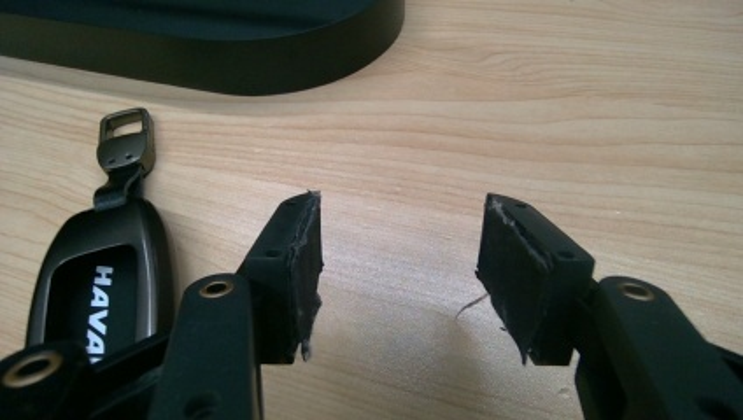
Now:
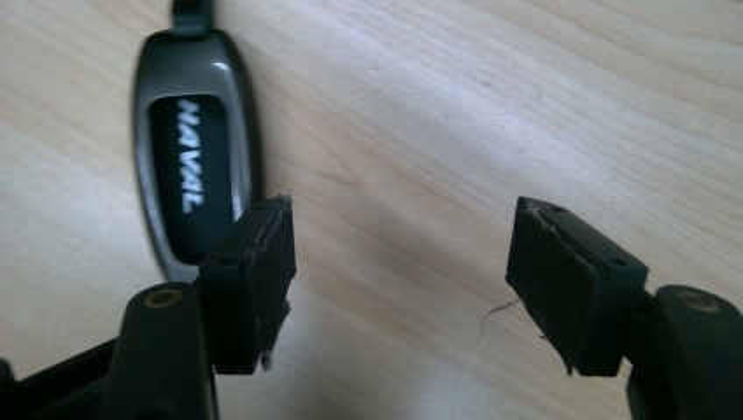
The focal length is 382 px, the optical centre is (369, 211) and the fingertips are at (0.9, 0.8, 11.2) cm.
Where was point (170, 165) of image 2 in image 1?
[77, 330]
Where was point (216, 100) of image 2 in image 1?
[128, 249]
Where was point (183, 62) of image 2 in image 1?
[99, 225]
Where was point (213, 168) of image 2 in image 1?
[121, 322]
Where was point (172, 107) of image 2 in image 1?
[88, 275]
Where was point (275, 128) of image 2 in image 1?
[191, 270]
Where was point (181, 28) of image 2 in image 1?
[100, 204]
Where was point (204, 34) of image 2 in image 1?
[123, 204]
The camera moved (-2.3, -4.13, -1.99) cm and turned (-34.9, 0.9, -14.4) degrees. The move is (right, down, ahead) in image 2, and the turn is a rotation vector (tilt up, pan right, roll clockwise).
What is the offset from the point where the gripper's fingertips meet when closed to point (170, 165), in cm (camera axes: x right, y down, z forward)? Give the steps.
Match in image 1: (77, 330)
Lens distortion: small
Corrected for the turn = (77, 330) rotated by (34.9, -0.9, 14.4) degrees = (58, 7)
Parallax in y = 7 - 165 = -158 px
Pixels from centre = 7 - 211 = -204 px
Depth = (focal length · move down - pixels from centre · move ahead) / parallax = (382 · (-4.13) - (-204) · (-1.99)) / (-158) = (-1577.66 - 405.96) / (-158) = -1983.62 / (-158) = 12.6 cm
Right of the camera = (x - centre x) · depth / focal length = (170 - 369) · 12.6 / 382 = -6.6 cm
Down from the camera = (y - centre y) · depth / focal length = (165 - 211) · 12.6 / 382 = -1.5 cm
Offset = (right, down, depth) - fingertips = (-6.6, -1.5, 12.6) - (0.9, 0.8, 11.2) = (-7.5, -2.3, 1.4) cm
Would closing now pinch that exact spot? no
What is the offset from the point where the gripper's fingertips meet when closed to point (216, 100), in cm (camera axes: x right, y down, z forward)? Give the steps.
Match in image 1: (128, 249)
Lens distortion: small
Corrected for the turn = (128, 249) rotated by (34.9, -0.9, 14.4) degrees = (101, -84)
Parallax in y = -84 - 100 = -184 px
Pixels from centre = -84 - 211 = -295 px
Depth = (focal length · move down - pixels from centre · move ahead) / parallax = (382 · (-4.13) - (-295) · (-1.99)) / (-184) = (-1577.66 - 587.05) / (-184) = -2164.71 / (-184) = 11.8 cm
Right of the camera = (x - centre x) · depth / focal length = (216 - 369) · 11.8 / 382 = -4.7 cm
Down from the camera = (y - centre y) · depth / focal length = (100 - 211) · 11.8 / 382 = -3.4 cm
Offset = (right, down, depth) - fingertips = (-4.7, -3.4, 11.8) - (0.9, 0.8, 11.2) = (-5.6, -4.2, 0.6) cm
Would closing now pinch that exact spot? no
